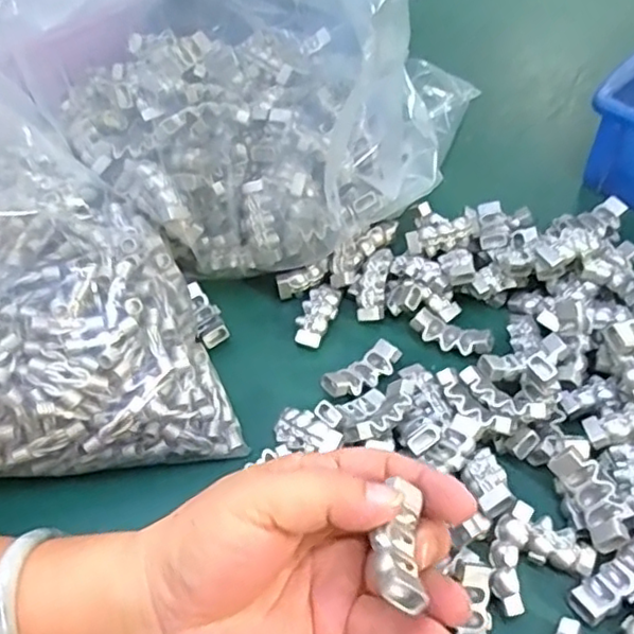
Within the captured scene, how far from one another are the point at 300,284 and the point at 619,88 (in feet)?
0.832

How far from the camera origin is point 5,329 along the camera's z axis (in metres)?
0.308

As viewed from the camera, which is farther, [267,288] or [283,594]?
[267,288]

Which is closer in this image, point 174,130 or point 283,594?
point 283,594

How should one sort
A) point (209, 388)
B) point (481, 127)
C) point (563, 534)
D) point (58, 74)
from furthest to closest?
1. point (481, 127)
2. point (58, 74)
3. point (209, 388)
4. point (563, 534)

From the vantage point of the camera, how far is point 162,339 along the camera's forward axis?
334mm

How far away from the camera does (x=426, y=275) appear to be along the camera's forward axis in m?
0.397

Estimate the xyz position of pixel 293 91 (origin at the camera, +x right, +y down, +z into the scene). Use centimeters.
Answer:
(-1.6, -15.5, 44.9)

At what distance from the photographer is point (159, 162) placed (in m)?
0.369

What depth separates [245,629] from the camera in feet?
0.769

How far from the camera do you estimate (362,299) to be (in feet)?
1.303

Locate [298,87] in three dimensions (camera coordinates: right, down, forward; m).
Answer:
(-0.013, -0.159, 0.452)

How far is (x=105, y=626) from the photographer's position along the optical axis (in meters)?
0.232

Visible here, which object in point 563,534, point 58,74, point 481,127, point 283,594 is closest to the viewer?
point 283,594

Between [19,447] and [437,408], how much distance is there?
210mm

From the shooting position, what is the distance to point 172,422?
1.070 feet

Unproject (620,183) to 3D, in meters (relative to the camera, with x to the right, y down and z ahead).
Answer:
(0.210, -0.092, 0.450)

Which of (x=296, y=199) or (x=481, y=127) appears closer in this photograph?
(x=296, y=199)

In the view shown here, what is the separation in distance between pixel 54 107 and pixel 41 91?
0.012 meters

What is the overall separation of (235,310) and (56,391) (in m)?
0.131

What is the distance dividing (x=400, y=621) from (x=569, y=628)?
0.094 m

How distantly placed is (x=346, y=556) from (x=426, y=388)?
123mm

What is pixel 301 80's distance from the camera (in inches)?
17.80
